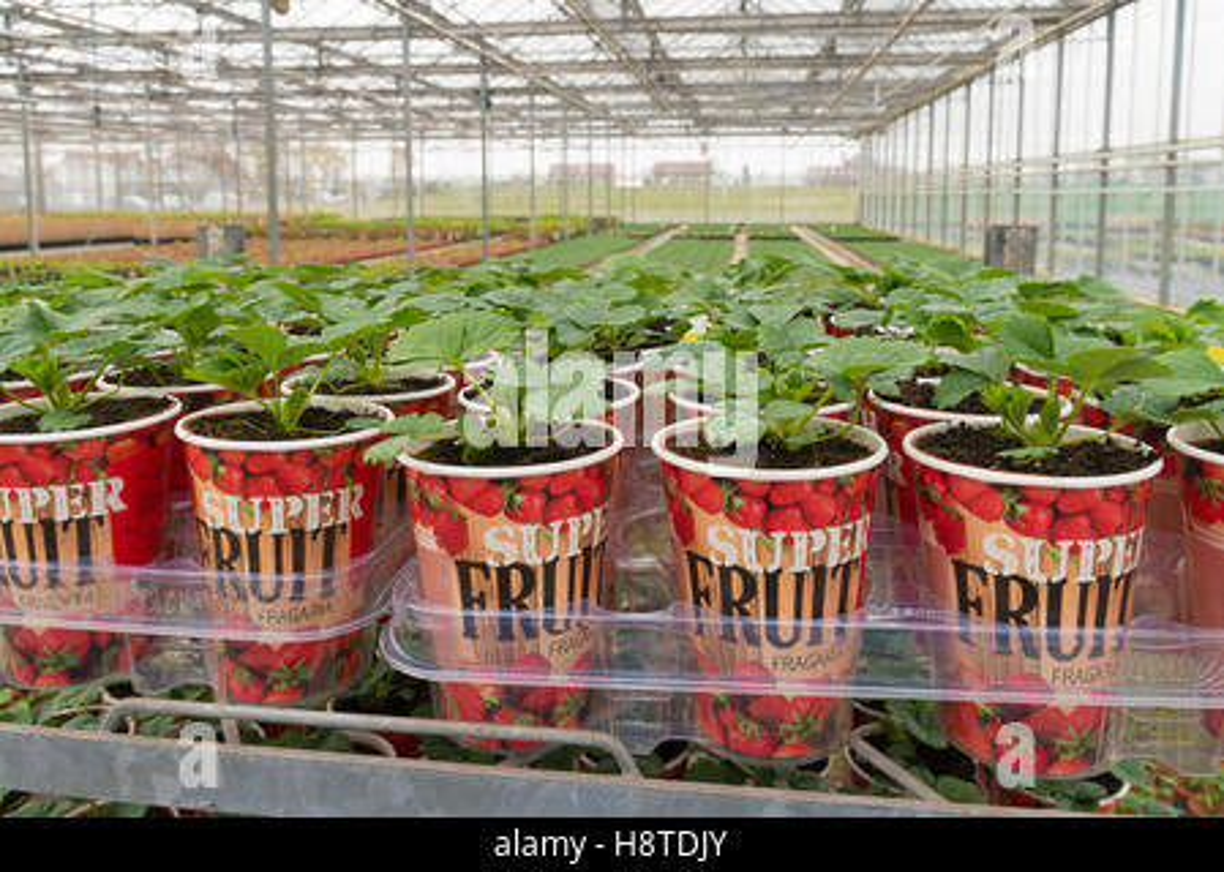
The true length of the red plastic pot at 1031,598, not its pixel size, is 136 mm.
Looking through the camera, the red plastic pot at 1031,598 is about 643 mm away.
